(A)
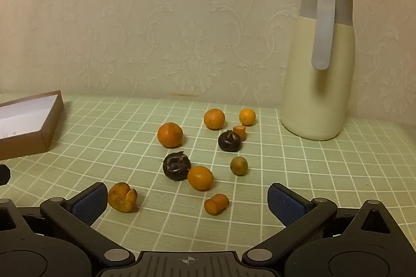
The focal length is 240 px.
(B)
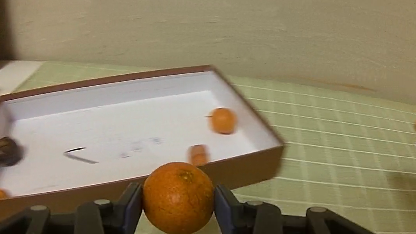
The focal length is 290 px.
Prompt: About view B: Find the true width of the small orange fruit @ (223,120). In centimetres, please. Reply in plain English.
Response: roughly 3.4cm

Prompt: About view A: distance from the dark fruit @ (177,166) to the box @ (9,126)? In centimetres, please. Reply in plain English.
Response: I'd say 44.8cm.

